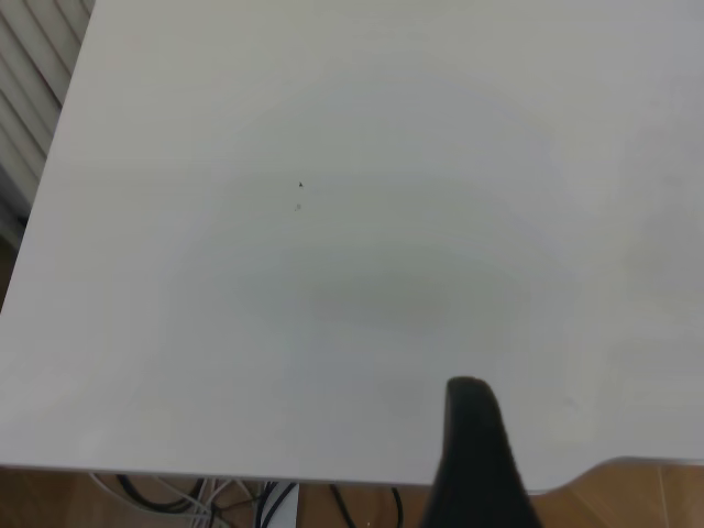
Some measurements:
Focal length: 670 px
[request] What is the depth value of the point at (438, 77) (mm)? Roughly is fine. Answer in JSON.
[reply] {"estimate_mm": 601}
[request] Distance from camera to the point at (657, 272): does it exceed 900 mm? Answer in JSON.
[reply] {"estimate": false}
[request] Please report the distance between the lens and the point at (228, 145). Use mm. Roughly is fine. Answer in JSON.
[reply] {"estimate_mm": 573}
